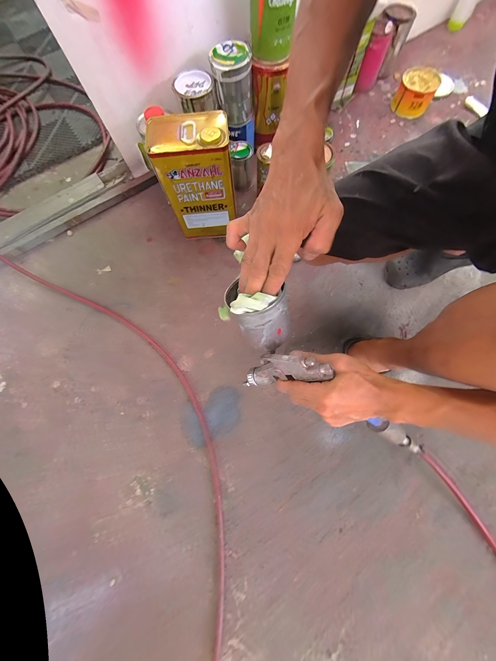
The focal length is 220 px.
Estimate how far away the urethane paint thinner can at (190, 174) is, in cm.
55.3
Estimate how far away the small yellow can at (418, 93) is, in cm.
76.5
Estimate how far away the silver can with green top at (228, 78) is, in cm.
56.5
